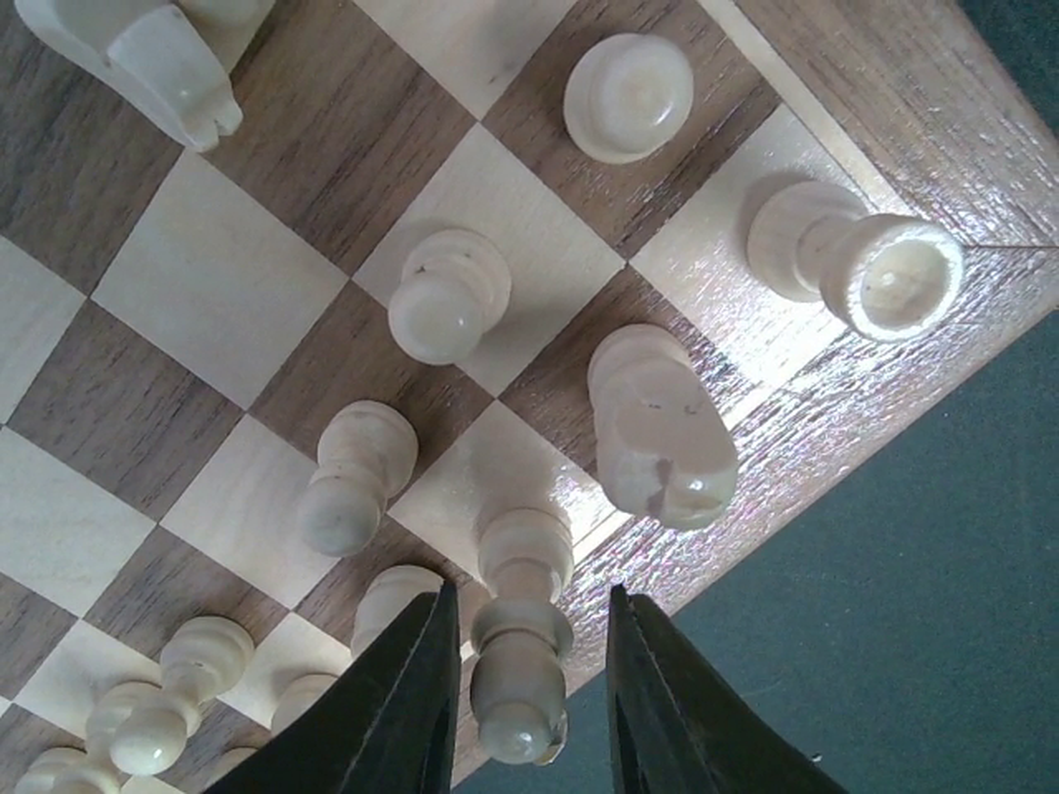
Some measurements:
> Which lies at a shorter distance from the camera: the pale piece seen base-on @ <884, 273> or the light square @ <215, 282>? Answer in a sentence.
Pretty sure it's the pale piece seen base-on.
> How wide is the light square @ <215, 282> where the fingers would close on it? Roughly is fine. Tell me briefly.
29 millimetres
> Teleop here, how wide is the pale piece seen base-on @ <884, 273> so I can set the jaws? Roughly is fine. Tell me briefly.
Around 11 millimetres, I'd say.
